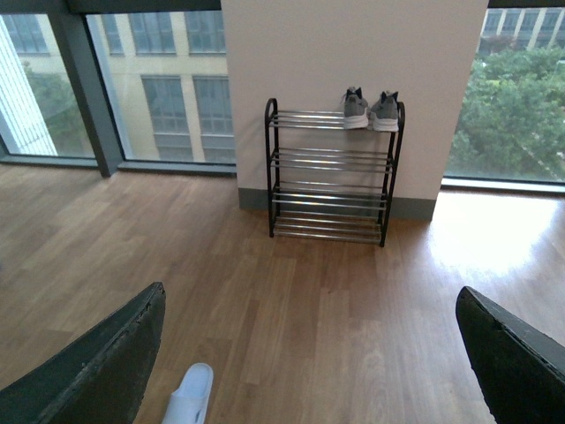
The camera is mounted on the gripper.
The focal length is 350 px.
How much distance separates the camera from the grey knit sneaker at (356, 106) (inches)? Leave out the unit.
47.4
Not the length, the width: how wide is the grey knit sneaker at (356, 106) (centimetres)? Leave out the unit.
7.9
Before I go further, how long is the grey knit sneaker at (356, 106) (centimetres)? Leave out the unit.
13.4
